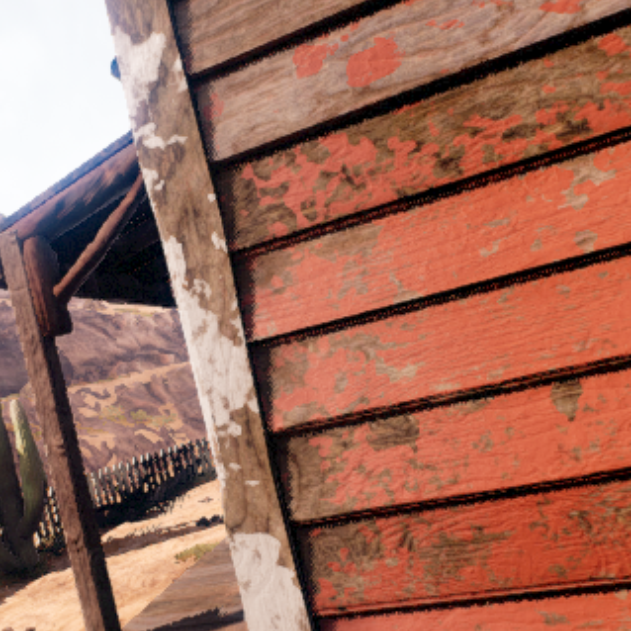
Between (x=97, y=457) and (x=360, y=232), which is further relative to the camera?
(x=97, y=457)

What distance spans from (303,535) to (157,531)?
1003 cm

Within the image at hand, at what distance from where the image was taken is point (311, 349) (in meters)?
1.45

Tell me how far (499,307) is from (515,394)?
0.60 feet

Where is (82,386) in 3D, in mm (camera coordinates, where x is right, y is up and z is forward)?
(-9093, -2789, 23404)

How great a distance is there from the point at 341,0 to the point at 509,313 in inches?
30.1

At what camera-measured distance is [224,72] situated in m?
1.52

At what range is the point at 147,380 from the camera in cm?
2370

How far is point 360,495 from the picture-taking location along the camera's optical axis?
1.40m

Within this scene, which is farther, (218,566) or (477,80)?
(218,566)

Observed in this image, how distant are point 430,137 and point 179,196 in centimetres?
57

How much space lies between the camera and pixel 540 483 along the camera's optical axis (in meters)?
1.33

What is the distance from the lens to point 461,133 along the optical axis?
4.60 ft

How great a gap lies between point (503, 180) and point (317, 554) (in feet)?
2.96

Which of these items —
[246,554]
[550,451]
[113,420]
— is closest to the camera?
[550,451]

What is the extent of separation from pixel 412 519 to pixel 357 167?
78cm

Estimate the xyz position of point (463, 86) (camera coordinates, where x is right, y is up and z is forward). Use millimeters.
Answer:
(296, 468, 1415)

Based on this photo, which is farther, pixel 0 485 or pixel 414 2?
pixel 0 485

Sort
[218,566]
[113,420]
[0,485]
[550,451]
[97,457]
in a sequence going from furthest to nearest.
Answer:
[113,420], [97,457], [0,485], [218,566], [550,451]

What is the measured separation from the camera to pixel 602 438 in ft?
4.33

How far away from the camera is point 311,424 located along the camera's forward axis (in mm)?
1428

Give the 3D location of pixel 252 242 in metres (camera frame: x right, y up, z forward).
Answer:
(-0.15, 0.16, 1.47)

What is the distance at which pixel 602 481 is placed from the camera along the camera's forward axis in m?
1.33
